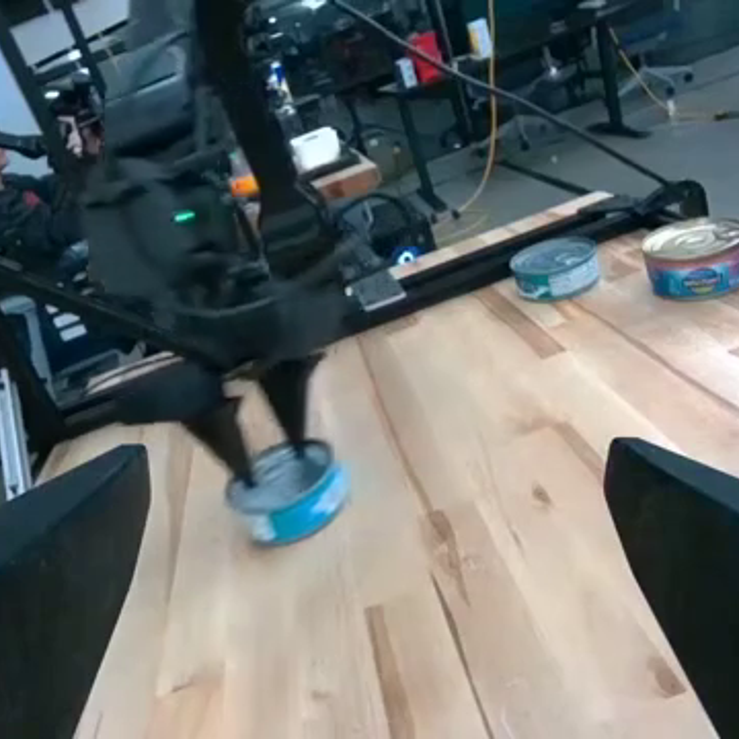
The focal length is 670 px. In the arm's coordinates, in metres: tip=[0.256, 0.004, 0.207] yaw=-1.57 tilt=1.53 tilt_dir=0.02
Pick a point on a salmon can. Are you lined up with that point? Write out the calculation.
Salmon can: at (290, 501)
Where the gripper would land if lowered straight down: below the image
Error right in the image ~ -0.112 m
Error up in the image ~ 0.288 m
Image right, in the arm's axes = (cos(yaw), sin(yaw)) = (cos(-1.57), sin(-1.57)) = (0.001, -1.000)
Image up, in the arm's axes = (-sin(yaw), cos(yaw)) = (1.000, 0.001)
Move = error right * image right + error up * image up = -0.112 * (0.001, -1.000) + 0.288 * (1.000, 0.001) = (0.288, 0.112) m
Target = tip + move = (0.256, 0.004) + (0.288, 0.112) = (0.544, 0.116) m
Distance to move = sqrt(0.288**2 + 0.112**2) = 0.309 m
Lined up (within 0.02 m)? 0.309 >= 0.02, so no
